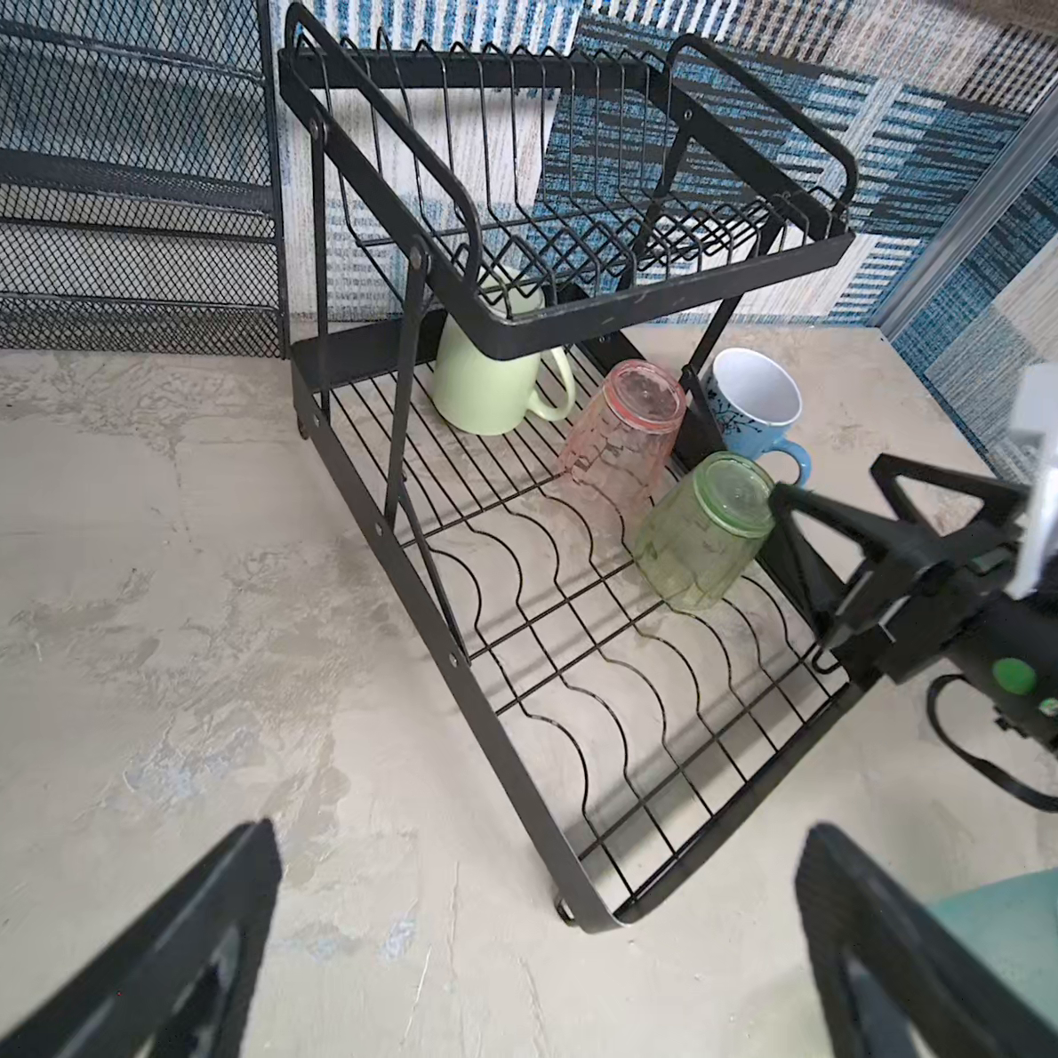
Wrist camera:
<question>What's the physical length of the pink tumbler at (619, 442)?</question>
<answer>0.105 m.</answer>
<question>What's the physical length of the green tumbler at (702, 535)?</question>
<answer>0.115 m.</answer>
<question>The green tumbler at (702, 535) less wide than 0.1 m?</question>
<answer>Yes.</answer>
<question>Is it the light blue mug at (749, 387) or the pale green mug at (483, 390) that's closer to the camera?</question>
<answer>The pale green mug.</answer>
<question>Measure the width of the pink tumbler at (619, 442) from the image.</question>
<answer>0.070 m.</answer>
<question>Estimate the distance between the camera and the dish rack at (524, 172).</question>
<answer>0.525 m.</answer>
